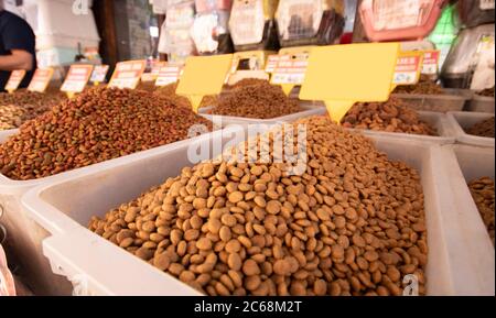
Am I right that the product label at pixel <290, 70> is wider than 200mm? (Y/N)
=> N.
I'm trying to figure out if the product label at pixel <290, 70> or the yellow sign on stick at pixel <349, 75> is closer to the camera. Which?
=> The yellow sign on stick.
